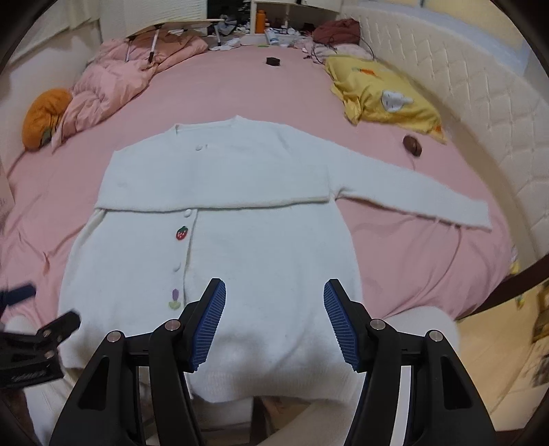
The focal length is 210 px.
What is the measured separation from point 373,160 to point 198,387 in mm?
523

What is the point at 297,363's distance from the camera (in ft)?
0.71

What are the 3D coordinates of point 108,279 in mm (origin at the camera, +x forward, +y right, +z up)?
(240, -247, -75)

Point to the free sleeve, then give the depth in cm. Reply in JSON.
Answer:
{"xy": [412, 196], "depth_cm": 36.0}

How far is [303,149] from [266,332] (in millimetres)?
338

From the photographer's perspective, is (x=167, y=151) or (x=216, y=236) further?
(x=167, y=151)

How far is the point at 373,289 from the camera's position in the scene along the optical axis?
0.840ft

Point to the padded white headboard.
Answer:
[480, 103]

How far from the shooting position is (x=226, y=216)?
1.022 ft

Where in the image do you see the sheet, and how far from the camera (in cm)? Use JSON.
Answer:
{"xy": [412, 247], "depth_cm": 29.8}

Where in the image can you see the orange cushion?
[45,117]

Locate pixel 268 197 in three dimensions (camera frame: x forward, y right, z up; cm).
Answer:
(32.9, -0.7, 5.2)

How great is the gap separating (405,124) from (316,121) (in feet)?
1.03

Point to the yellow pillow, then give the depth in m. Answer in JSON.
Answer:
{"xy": [384, 96], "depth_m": 0.461}

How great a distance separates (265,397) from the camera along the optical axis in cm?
21.0

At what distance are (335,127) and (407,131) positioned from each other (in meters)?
0.26

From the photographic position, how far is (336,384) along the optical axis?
182 millimetres

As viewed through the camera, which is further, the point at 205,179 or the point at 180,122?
the point at 180,122

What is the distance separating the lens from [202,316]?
8.2 cm

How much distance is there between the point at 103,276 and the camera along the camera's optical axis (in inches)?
9.48

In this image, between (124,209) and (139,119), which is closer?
(124,209)

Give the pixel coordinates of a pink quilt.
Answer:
(113, 82)

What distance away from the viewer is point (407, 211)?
1.120 feet
